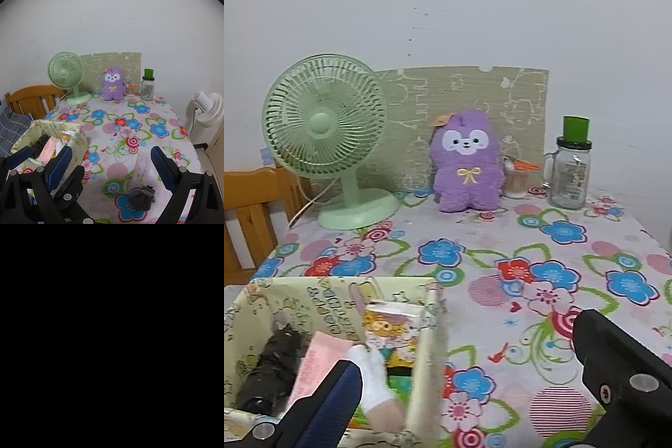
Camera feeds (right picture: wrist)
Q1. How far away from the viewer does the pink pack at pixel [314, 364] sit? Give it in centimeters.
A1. ~25.0 cm.

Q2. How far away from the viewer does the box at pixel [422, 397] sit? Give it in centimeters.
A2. ~17.0 cm.

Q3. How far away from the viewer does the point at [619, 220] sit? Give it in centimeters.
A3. ~58.6 cm.

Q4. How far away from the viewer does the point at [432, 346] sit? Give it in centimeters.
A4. ~21.4 cm.

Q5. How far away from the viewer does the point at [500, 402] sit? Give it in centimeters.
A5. ~25.8 cm.

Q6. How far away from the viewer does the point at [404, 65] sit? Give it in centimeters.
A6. ~64.6 cm.

